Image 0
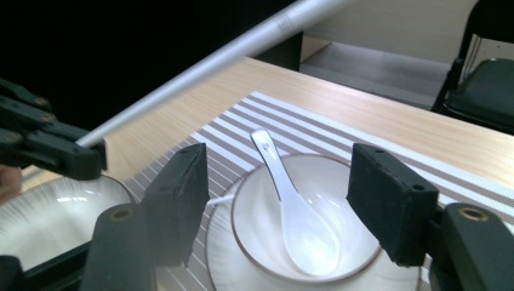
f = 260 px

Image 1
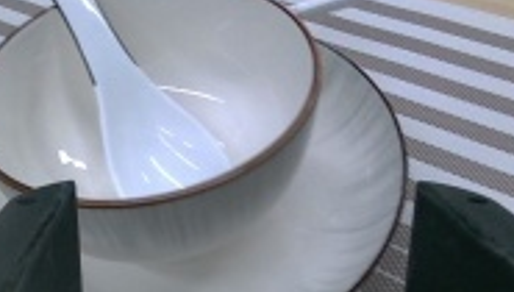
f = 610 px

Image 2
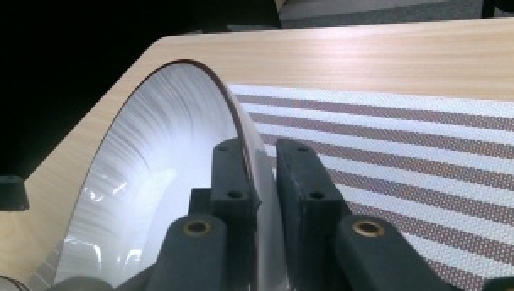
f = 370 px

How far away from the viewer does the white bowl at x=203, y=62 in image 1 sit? It's about 24.3 cm away.
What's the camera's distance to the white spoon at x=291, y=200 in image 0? Estimated at 23.1 cm.
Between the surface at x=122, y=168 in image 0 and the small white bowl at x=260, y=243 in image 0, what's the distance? roughly 24.1 cm
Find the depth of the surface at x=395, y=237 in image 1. That's 23.8 cm.
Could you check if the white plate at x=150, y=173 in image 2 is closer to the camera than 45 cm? Yes.
